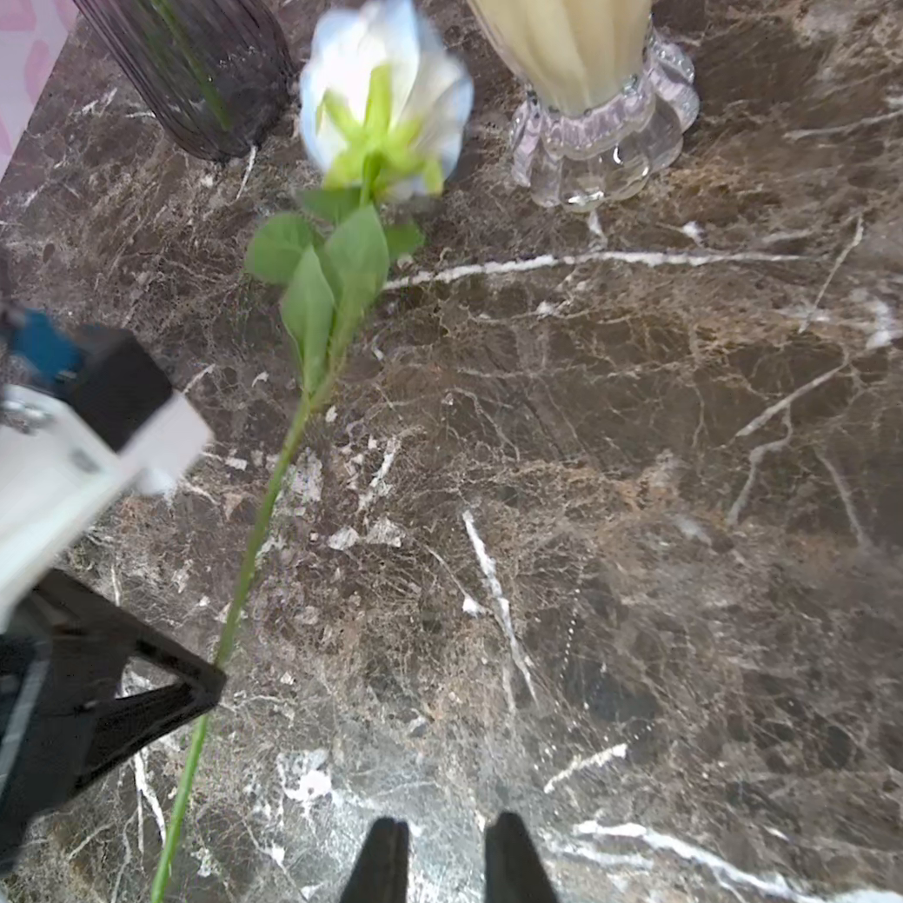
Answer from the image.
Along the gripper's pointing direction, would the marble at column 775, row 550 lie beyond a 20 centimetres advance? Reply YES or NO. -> NO
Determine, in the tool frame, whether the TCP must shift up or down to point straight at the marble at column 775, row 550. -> Down
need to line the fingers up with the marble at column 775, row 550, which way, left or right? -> Right
